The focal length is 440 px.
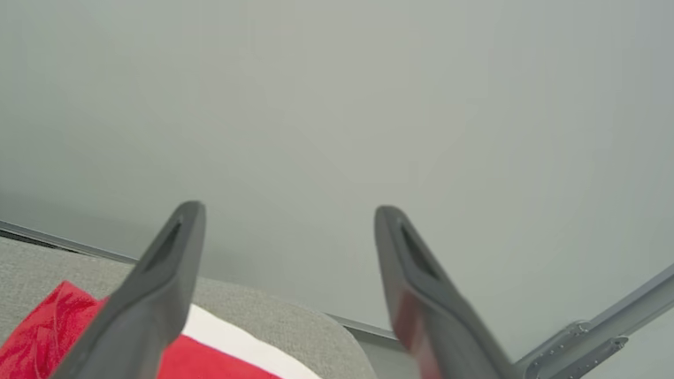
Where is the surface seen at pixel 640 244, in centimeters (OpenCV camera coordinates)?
(47.8, 8.7, 71.9)

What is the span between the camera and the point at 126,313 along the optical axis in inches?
2.76

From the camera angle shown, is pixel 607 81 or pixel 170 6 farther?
pixel 607 81

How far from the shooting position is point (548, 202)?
637 mm

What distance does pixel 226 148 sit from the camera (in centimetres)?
51.1

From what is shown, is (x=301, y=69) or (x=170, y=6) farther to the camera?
(x=301, y=69)

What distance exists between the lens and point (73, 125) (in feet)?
1.50

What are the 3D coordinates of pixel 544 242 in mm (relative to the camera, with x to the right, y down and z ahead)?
(314, 81, 689)

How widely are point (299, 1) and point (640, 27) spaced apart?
0.36 m

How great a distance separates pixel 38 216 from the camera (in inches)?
20.88

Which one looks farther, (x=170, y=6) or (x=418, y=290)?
(x=170, y=6)

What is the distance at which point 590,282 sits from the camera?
2.527 ft

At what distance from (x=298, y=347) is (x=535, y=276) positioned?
1.842 feet

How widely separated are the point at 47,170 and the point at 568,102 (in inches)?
24.97

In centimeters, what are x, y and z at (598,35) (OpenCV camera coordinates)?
(28.1, -16.7, 49.0)

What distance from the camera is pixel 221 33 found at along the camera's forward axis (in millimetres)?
421

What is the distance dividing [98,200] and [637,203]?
75.5 centimetres

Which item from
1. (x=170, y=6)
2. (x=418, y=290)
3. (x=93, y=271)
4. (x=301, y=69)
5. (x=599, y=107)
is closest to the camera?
(x=418, y=290)

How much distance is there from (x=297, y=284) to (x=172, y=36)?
434mm

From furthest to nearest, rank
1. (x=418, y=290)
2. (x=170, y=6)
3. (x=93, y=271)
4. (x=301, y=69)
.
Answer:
(x=301, y=69), (x=170, y=6), (x=93, y=271), (x=418, y=290)

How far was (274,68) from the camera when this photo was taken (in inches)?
18.02

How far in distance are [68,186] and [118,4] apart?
24.9cm

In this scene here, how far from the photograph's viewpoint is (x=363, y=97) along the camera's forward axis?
0.50m
